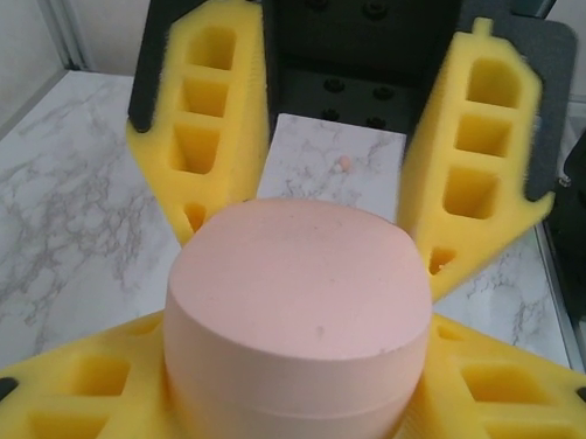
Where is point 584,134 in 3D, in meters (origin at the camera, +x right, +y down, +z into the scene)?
(0.273, -0.079, 0.419)

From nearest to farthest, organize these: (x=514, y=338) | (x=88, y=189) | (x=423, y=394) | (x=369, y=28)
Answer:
(x=423, y=394), (x=369, y=28), (x=514, y=338), (x=88, y=189)

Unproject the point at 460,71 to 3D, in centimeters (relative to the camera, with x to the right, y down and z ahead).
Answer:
(3.5, -3.1, 9.3)

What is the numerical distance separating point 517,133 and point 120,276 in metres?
0.451

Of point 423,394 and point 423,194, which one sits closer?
point 423,394

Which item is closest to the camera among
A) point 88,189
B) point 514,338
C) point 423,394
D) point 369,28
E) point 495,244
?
point 423,394

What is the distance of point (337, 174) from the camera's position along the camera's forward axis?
0.580 m

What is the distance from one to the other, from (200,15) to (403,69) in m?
0.065

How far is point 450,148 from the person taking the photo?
91 mm

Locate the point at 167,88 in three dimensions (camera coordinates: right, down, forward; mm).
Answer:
(-27, -29, 98)

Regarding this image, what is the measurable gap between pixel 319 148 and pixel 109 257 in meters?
0.296

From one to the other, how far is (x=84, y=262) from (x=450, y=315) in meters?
0.380

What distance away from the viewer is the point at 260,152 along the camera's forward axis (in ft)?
0.417

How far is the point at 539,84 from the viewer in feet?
0.304

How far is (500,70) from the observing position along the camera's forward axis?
0.310 feet

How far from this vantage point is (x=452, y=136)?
3.61 inches

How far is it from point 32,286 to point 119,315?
4.09 inches

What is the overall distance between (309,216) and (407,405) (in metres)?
0.033

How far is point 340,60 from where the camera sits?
137mm

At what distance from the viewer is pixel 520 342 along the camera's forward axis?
1.402ft

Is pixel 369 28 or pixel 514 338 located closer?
pixel 369 28

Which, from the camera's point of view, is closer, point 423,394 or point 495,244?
point 423,394

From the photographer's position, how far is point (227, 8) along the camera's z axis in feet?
0.325
